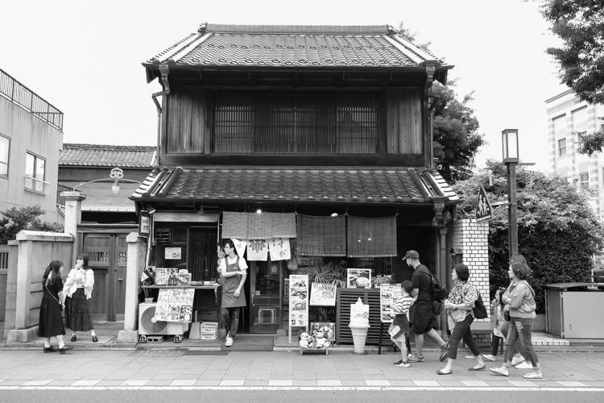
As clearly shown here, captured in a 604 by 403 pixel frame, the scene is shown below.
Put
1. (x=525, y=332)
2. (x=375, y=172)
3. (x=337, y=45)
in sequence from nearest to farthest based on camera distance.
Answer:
(x=525, y=332), (x=375, y=172), (x=337, y=45)

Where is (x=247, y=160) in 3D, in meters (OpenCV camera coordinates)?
(-1.41, -1.05, 12.66)

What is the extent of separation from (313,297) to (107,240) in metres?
5.91

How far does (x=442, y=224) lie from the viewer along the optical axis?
36.4 ft

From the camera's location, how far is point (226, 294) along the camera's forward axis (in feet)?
34.7

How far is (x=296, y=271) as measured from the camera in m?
11.6

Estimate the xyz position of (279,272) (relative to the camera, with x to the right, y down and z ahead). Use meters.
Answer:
(-0.55, 1.68, 11.65)

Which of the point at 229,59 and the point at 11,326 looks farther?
the point at 229,59

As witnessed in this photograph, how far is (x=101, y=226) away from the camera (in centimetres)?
1291

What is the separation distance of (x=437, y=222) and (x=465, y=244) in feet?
2.82

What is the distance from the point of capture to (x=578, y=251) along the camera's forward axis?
42.2 feet

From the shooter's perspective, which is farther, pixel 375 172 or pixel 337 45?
pixel 337 45

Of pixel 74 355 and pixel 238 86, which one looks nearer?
pixel 74 355

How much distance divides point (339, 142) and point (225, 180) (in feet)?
10.5

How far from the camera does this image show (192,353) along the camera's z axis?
999 centimetres

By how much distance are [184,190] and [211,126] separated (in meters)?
2.47

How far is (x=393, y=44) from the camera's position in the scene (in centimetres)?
1493

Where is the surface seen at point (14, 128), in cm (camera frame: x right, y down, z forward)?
(-1194, -303, 2036)

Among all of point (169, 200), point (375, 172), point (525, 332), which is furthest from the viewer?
point (375, 172)

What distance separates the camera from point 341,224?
36.6ft

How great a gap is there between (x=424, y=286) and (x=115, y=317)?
27.2ft

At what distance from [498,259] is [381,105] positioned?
5088 mm

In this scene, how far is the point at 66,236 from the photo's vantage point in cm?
1217
